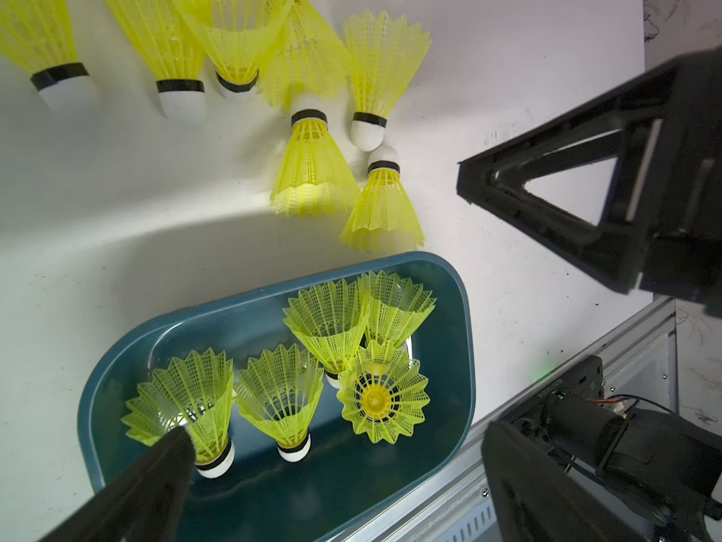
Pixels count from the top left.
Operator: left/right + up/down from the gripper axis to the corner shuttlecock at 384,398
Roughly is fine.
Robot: Right: 3 cm, then down: 10 cm.
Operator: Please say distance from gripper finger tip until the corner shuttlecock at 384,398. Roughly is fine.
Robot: 14 cm.
